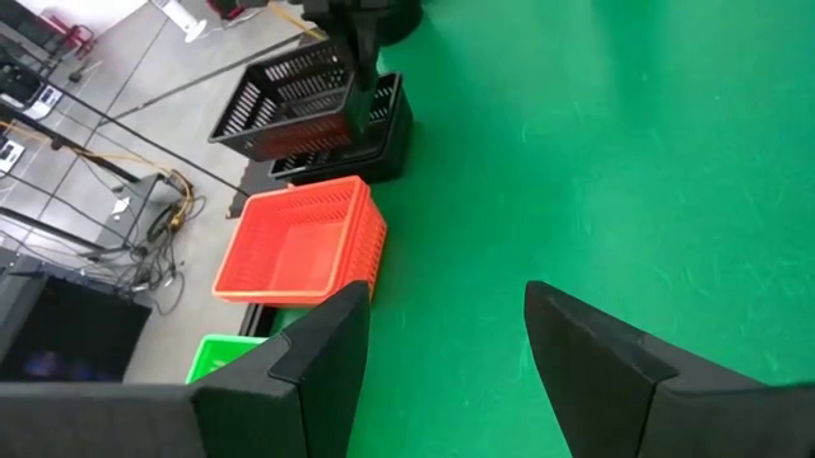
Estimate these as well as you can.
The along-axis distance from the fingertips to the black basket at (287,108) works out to 40.6 centimeters.
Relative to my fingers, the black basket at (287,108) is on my left.
